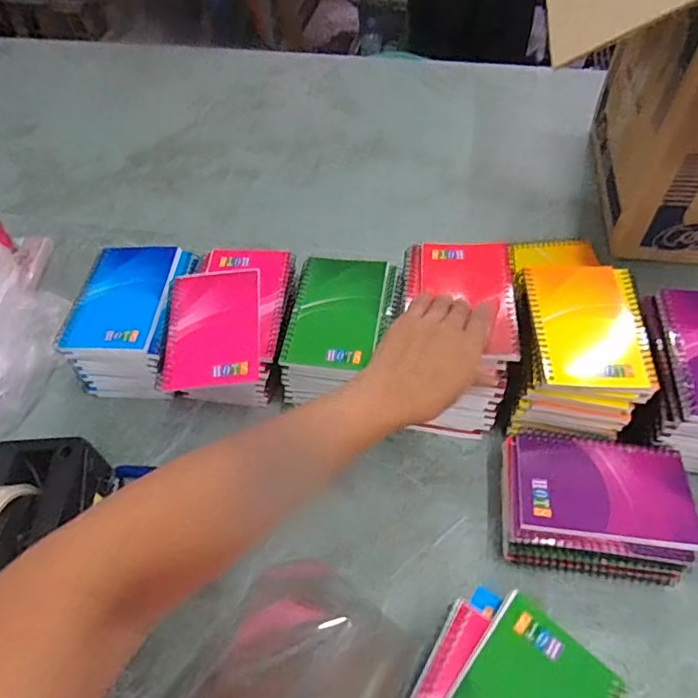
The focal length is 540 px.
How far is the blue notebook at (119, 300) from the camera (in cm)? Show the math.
Edge pixels: (60, 352), (180, 249)
True span: about 15.4 cm
Span in the image = sqrt((180 - 60)^2 + (352 - 249)^2) = 158 px
Distance = focal length * true span / span in the image = 540 * 15.4 / 158 = 52.6 cm
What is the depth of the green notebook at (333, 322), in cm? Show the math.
Edge pixels: (333, 258), (333, 369)
True span: about 10.3 cm
Span in the image = 369 - 258 = 111 px
Distance = focal length * true span / span in the image = 540 * 10.3 / 111 = 50.1 cm
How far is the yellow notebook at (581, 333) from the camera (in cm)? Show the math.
Edge pixels: (524, 272), (654, 390)
True span: about 15.0 cm
Span in the image = sqrt((654 - 524)^2 + (390 - 272)^2) = 176 px
Distance = focal length * true span / span in the image = 540 * 15.0 / 176 = 46.0 cm
